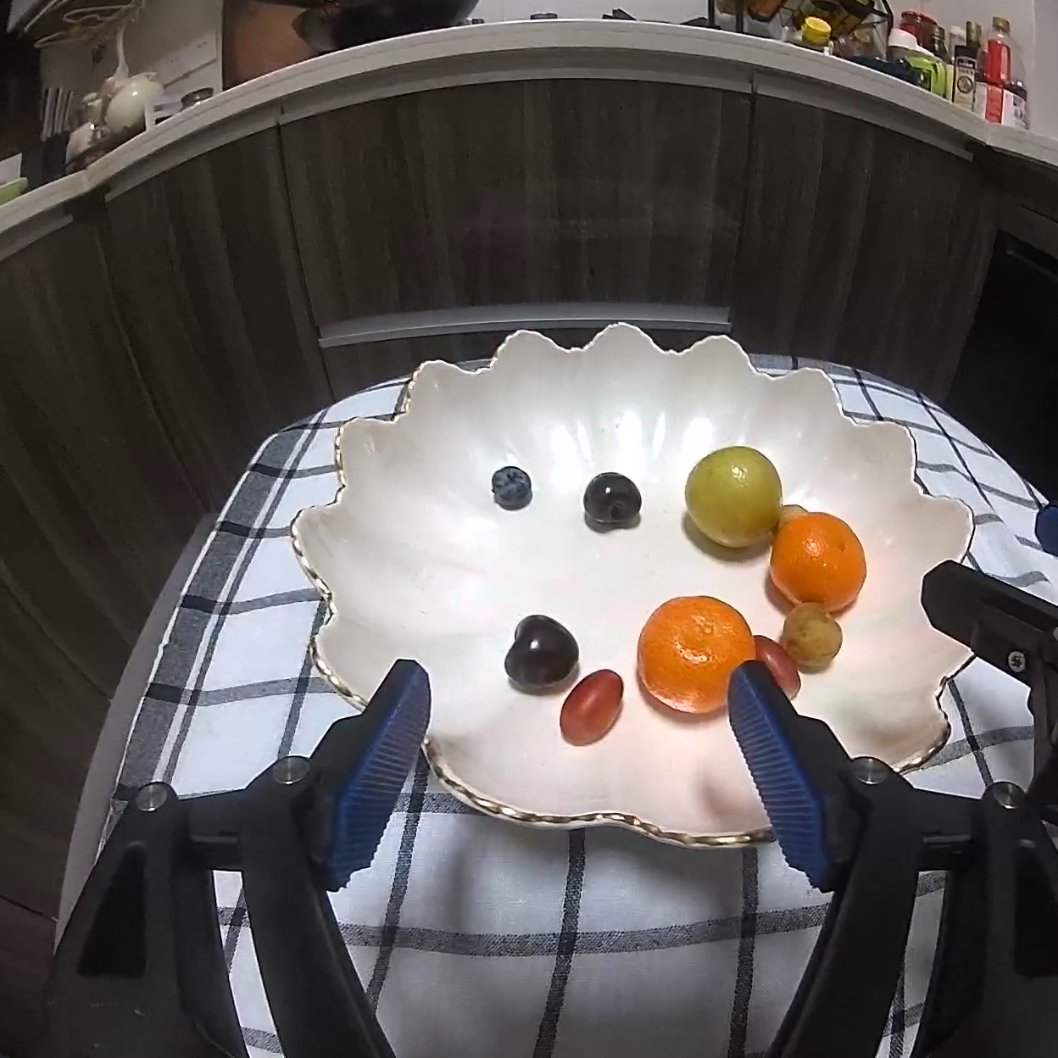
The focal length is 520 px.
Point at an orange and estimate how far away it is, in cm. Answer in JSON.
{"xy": [694, 652], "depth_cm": 17.7}
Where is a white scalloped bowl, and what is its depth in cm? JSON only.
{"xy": [433, 549], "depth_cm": 24.3}
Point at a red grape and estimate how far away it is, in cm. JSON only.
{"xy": [592, 707], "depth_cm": 17.8}
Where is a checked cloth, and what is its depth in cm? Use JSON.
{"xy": [585, 904], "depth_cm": 14.5}
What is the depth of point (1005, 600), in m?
0.09
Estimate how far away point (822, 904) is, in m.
0.14
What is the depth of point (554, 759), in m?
0.17
